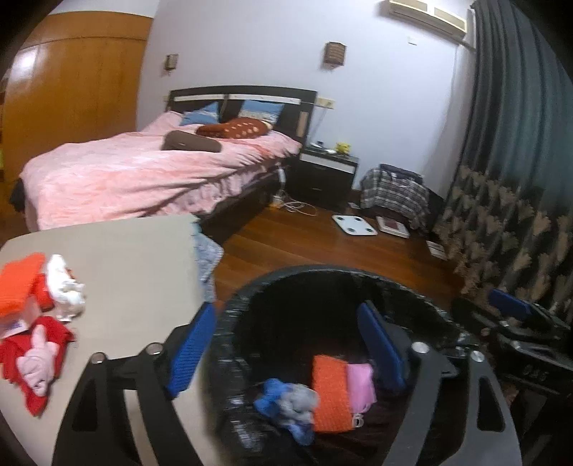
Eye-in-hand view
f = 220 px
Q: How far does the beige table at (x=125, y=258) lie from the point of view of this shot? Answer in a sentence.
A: The beige table at (x=125, y=258) appears at a camera distance of 0.28 meters.
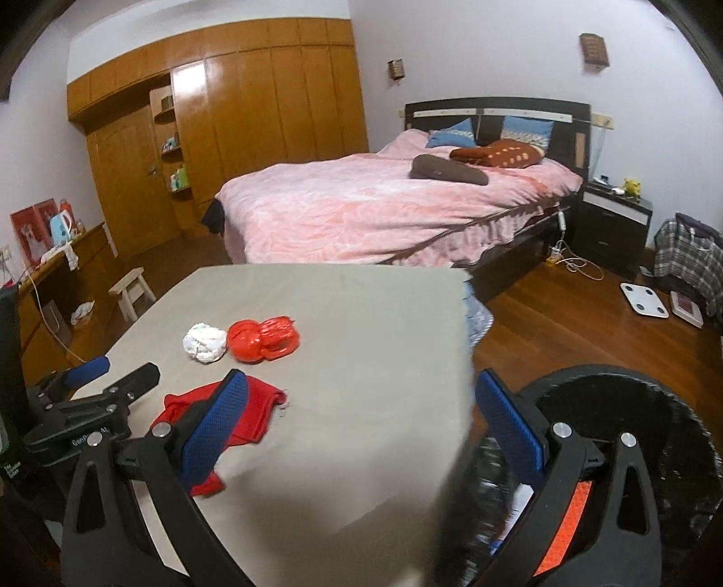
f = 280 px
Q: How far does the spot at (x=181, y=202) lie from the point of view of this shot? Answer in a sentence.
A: The spot at (x=181, y=202) appears at a camera distance of 2.58 meters.
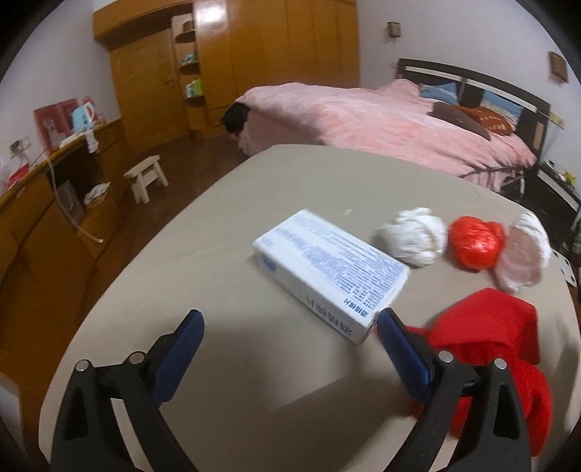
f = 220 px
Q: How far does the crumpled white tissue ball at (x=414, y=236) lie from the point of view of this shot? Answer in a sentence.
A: The crumpled white tissue ball at (x=414, y=236) appears at a camera distance of 0.16 meters.
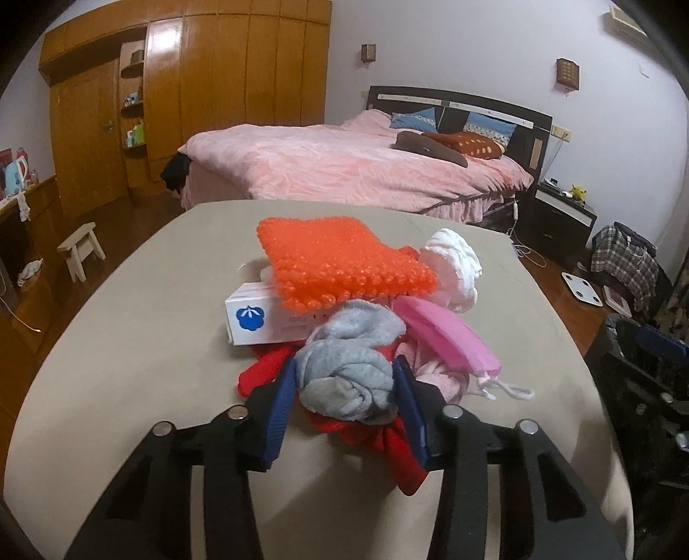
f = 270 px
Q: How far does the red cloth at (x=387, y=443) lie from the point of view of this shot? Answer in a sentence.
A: The red cloth at (x=387, y=443) appears at a camera distance of 0.12 meters.
